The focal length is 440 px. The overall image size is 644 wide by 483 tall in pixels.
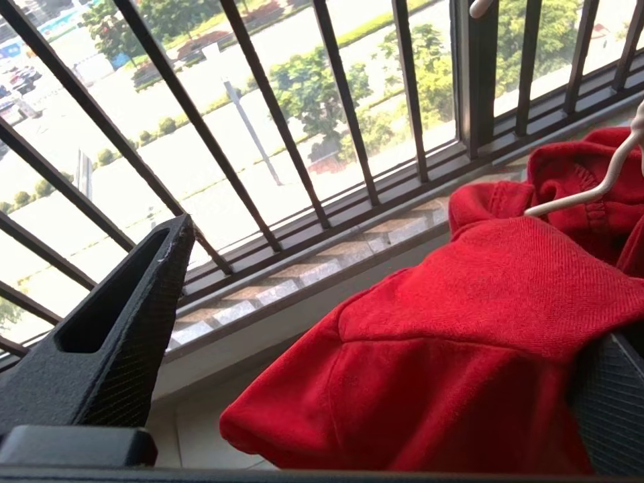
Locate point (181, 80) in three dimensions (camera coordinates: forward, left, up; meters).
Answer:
(0.700, 0.227, 0.261)

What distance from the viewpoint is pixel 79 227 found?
85.2 cm

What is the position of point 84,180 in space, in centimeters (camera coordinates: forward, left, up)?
(77.7, 43.0, 11.0)

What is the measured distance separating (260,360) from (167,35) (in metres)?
0.799

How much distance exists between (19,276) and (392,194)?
825 millimetres

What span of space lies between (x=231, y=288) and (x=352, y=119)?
0.470 meters

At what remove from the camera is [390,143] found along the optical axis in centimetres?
94.5

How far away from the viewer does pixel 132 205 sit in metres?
0.847

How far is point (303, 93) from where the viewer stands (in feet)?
2.589

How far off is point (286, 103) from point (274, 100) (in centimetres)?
3.3

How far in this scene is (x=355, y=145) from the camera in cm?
88.0

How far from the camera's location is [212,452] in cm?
107.4

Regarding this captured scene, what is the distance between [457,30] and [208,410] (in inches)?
41.78

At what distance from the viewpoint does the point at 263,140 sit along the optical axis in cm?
83.0

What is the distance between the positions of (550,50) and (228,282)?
2.855ft

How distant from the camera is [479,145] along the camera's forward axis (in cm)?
102.6

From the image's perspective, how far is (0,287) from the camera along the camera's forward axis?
89.2 cm

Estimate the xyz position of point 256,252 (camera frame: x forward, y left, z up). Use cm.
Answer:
(101.2, 15.3, -2.5)
